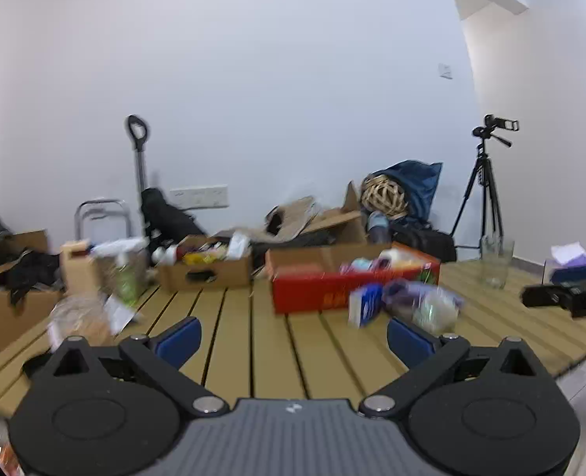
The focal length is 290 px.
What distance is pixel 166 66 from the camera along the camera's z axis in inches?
42.63

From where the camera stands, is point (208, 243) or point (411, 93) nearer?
point (208, 243)

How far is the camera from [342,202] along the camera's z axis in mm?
1293

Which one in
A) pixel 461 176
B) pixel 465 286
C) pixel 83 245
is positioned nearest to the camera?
pixel 83 245

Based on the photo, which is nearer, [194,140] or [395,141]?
[194,140]

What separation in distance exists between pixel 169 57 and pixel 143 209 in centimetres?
74.8

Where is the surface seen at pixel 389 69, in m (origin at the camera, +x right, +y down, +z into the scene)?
(0.477, -0.841, 1.227)

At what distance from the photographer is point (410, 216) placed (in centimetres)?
113.2

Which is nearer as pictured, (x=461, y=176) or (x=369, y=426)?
(x=369, y=426)

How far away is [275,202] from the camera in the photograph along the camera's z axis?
125.5 cm

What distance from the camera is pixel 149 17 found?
1.011 metres

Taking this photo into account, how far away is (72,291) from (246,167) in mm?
878

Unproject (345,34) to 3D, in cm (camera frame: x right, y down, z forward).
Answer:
(25.6, -100.7, 117.0)

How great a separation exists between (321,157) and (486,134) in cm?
77.6

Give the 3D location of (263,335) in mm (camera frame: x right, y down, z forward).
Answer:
(-45, 149, 426)

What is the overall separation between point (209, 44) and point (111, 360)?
1422 millimetres

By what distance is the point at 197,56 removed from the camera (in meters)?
1.098

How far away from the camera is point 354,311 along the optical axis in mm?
437

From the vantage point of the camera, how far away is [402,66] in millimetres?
1231

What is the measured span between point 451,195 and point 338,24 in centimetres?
105.5

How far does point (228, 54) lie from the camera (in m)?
1.118

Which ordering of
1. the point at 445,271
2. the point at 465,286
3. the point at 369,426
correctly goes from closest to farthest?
the point at 369,426, the point at 465,286, the point at 445,271

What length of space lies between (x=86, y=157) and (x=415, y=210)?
4.909 feet
